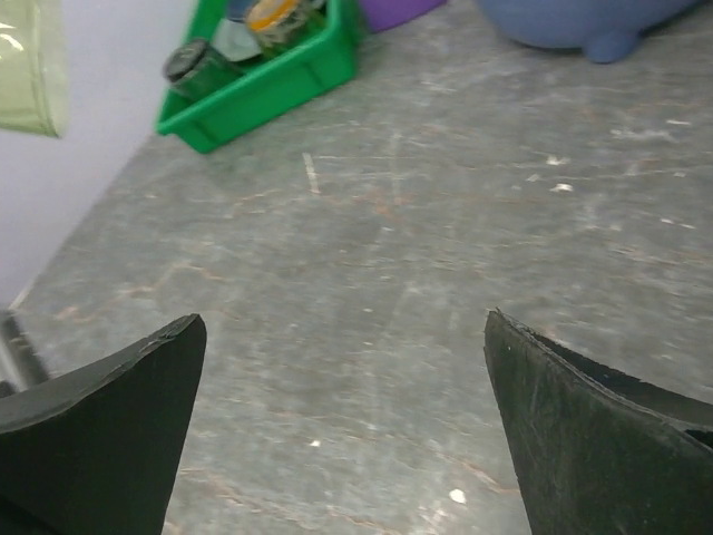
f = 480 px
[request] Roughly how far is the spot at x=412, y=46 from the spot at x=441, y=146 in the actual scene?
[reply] 15.6 centimetres.
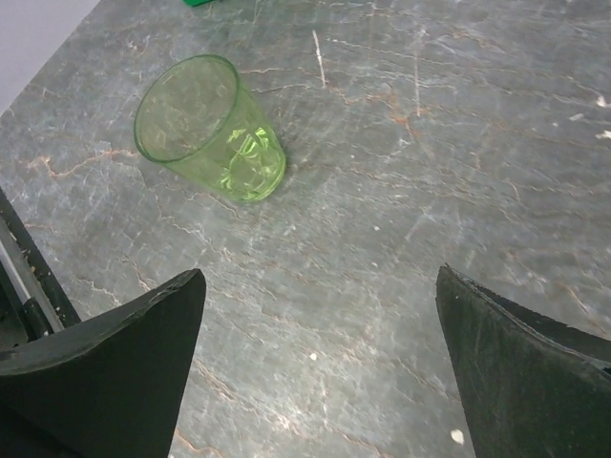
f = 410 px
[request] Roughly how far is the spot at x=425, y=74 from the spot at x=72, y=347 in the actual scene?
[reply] 30.6 centimetres.
